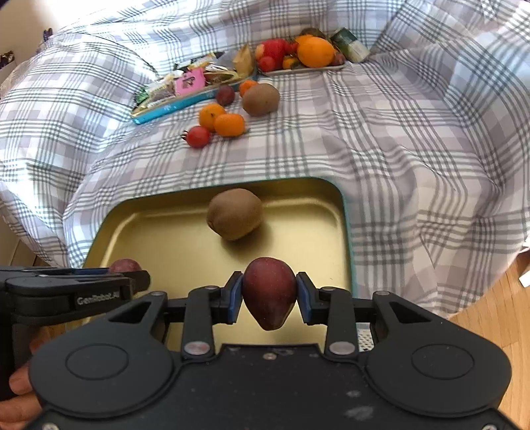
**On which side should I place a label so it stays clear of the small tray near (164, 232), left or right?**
Right

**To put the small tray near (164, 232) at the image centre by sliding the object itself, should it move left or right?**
Right

